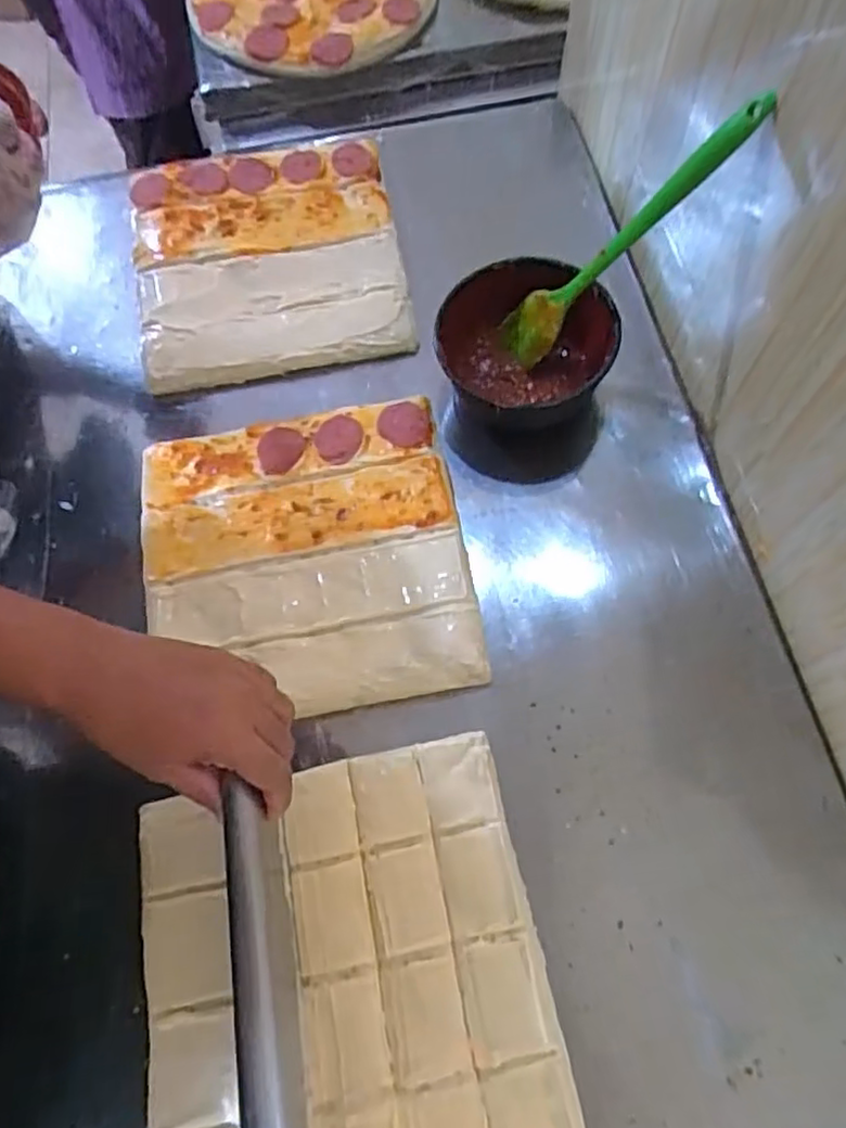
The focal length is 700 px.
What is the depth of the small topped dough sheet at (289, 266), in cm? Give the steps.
Edges: (136, 288), (399, 242)
Actual size ≈ 25.1 cm
Size in pixels = √((399 − 136)² + (288 − 242)²) = 267 px
Distance from the camera = focal length × actual size / size in pixels = 700 × 25.1 / 267 = 65.8 cm
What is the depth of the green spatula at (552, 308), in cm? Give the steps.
Edges: (510, 354), (773, 91)
Actual size ≈ 27.2 cm
Size in pixels = √((773 − 510)² + (354 − 91)²) = 372 px
Distance from the camera = focal length × actual size / size in pixels = 700 × 27.2 / 372 = 51.2 cm
